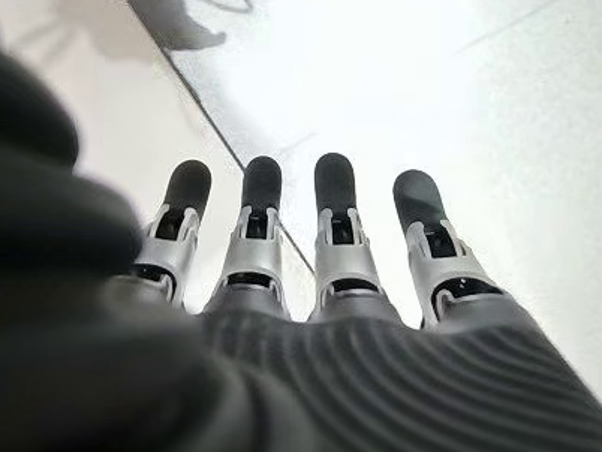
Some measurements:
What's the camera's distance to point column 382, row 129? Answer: 55.7 centimeters
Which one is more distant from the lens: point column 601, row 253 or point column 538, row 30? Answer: Point column 601, row 253
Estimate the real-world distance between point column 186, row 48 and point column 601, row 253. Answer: 61.1 centimeters
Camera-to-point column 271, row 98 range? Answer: 53.0 centimeters
